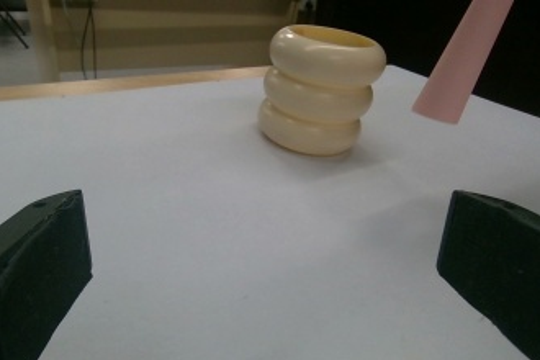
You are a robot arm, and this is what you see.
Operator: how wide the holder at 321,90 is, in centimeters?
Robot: About 9.8 cm
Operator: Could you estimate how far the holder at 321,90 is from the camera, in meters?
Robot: About 0.302 m
